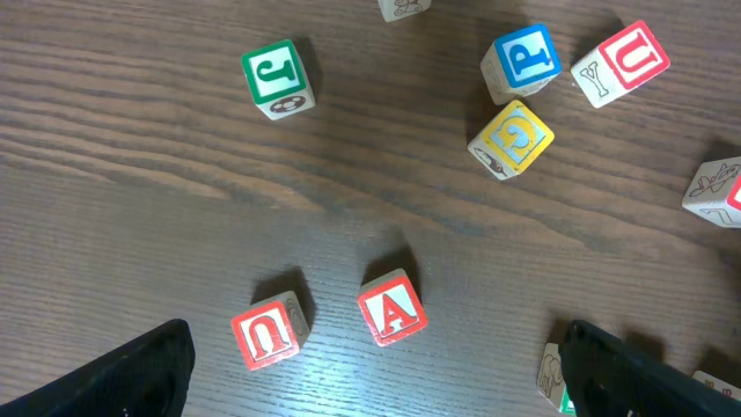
(1) To guide a person at the camera from the block at <629, 58> to the wooden cube at <271, 328>, do I say go right or left?
Solution: Left
(2) If the image's left-right axis were reversed, which side of the wooden cube at <271, 328> would the block at <629, 58> be on: left or right?
Solution: Left
(3) If the image is read out row by row starting from the top, is the wooden cube at <271, 328> reached after the block at <629, 58>?
Solution: Yes
